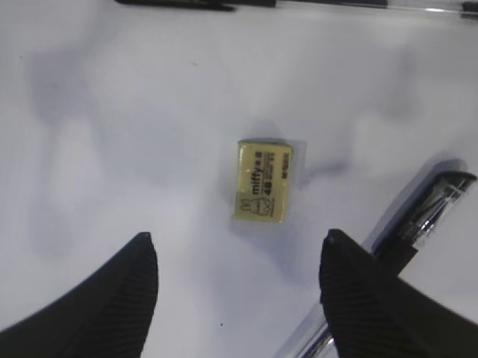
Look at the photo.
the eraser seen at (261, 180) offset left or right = right 1.1 centimeters
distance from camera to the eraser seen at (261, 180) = 14.7 centimeters
